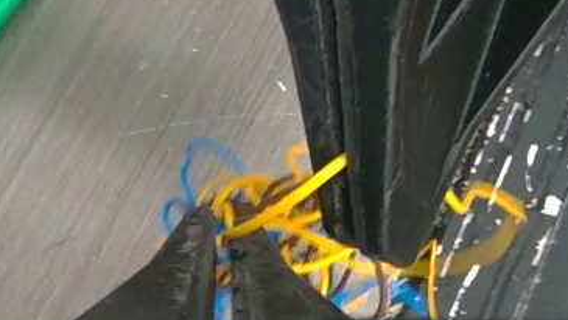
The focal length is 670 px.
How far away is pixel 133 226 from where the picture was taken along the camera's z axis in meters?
0.390

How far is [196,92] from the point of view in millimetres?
409

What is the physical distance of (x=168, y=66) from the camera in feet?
1.342

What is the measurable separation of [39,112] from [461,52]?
1.073 feet

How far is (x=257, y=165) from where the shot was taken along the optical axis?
407 millimetres

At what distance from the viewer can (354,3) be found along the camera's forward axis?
0.099 m

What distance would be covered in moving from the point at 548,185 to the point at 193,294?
0.378 meters

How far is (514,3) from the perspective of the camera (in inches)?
4.97

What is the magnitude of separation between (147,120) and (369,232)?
0.303 metres

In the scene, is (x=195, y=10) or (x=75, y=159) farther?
(x=195, y=10)

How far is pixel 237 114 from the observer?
0.410 m

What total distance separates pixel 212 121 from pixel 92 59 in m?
0.083

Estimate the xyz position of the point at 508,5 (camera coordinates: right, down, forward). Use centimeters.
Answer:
(4.1, -2.9, 12.6)

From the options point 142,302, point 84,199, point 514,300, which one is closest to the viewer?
point 142,302

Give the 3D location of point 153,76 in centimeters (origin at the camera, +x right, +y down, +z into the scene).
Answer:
(-8.1, -5.1, 40.6)

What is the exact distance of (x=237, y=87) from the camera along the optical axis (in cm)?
41.4

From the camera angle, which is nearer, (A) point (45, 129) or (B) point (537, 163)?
(A) point (45, 129)

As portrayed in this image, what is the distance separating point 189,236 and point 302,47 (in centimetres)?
4.1

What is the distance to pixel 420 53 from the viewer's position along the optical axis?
4.17 inches

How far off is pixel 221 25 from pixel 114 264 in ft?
0.527

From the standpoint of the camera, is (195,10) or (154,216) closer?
(154,216)

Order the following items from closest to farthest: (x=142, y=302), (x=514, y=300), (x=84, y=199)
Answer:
(x=142, y=302)
(x=84, y=199)
(x=514, y=300)

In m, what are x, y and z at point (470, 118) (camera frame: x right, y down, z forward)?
(0.034, -0.008, 0.125)
